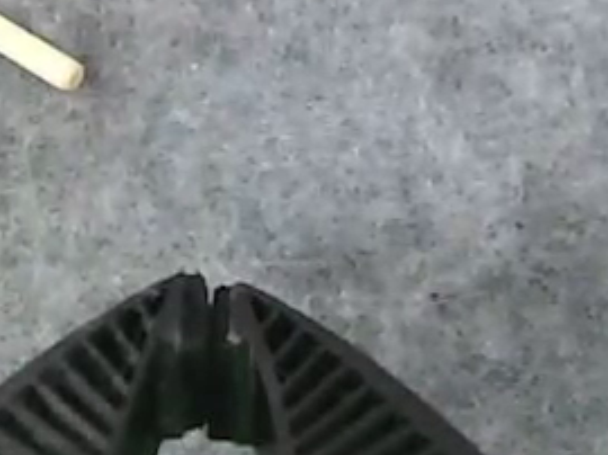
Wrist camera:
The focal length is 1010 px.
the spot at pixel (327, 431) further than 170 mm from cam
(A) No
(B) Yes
A

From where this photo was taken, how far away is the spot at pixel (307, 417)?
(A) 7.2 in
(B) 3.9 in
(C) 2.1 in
B

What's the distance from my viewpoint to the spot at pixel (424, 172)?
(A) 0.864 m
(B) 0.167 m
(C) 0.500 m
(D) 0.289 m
B

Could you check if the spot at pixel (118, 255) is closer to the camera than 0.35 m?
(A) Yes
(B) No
A

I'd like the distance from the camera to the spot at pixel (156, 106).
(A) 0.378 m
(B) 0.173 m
B

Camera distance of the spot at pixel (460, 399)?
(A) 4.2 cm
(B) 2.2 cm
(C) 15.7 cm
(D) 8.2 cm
C

